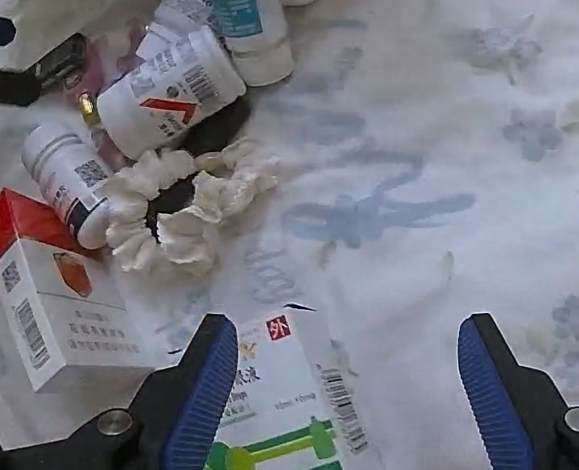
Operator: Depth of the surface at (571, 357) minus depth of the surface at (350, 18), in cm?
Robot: Looks like -5.8 cm.
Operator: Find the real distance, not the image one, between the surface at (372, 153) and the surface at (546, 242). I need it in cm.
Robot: Roughly 7.5 cm in a straight line.
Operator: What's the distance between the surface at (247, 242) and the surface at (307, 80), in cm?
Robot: It's about 7.4 cm.
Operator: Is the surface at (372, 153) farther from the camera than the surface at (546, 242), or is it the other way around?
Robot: the surface at (372, 153)
